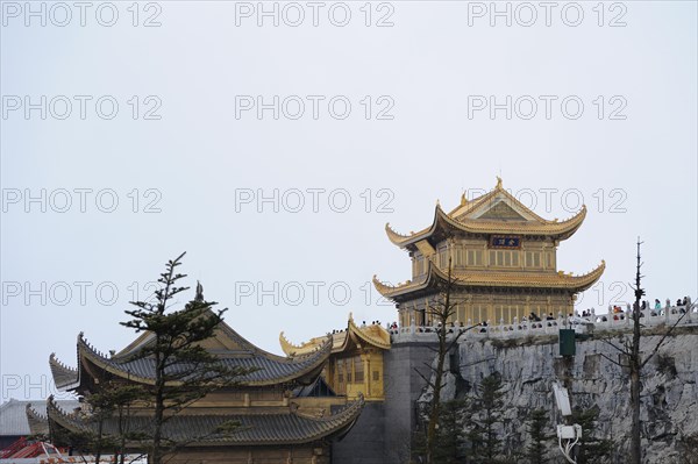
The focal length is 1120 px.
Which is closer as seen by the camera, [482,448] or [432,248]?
[482,448]

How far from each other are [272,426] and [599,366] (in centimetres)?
1207

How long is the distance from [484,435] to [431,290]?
38.6ft

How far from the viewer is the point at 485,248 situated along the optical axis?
5300 cm

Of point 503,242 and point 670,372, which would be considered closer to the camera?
point 670,372

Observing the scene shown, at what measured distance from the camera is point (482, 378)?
44188 millimetres

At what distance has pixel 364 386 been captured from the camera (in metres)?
48.7

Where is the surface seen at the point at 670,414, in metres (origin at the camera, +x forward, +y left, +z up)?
(35.19, -10.13, -5.75)

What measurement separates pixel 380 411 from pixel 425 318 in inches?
301

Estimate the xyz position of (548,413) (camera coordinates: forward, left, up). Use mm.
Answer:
(40250, -7189, -6539)

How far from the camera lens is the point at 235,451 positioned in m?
40.5

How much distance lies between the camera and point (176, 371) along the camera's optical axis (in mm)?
41375

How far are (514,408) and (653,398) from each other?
717cm

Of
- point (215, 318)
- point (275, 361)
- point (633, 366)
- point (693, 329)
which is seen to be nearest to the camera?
point (633, 366)

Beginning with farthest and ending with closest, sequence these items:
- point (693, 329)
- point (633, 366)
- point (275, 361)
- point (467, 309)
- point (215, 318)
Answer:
point (467, 309) > point (275, 361) > point (693, 329) > point (215, 318) > point (633, 366)

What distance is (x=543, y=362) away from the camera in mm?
41438

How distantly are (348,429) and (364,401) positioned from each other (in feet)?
10.5

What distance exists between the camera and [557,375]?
40.3 metres

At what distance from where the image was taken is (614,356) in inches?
1507

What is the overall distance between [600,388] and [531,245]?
52.9 feet

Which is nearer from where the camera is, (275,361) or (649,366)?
(649,366)

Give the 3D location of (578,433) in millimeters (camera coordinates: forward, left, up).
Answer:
(21438, -4409, -3862)

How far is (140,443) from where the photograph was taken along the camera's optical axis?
123 ft
